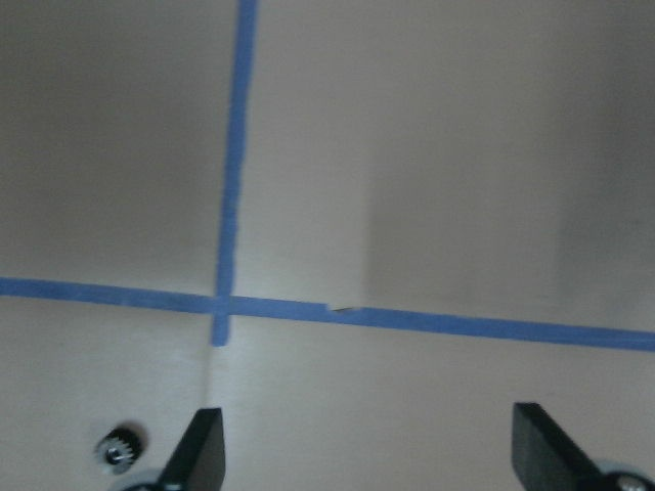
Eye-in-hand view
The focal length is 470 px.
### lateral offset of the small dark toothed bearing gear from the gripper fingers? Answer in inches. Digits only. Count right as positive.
-5.1

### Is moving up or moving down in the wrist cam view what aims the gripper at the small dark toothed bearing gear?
down

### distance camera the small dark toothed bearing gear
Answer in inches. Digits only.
10.4

